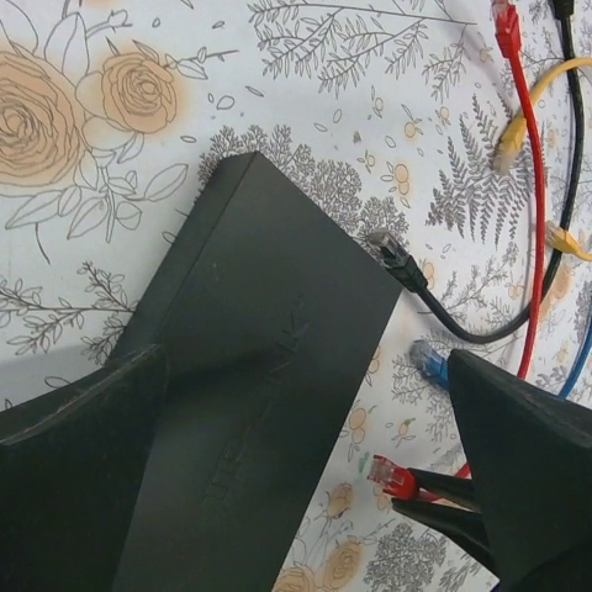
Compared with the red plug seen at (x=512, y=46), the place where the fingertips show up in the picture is lower.
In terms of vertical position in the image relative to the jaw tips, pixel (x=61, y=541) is further down.
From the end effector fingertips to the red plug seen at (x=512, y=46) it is 0.234 m.
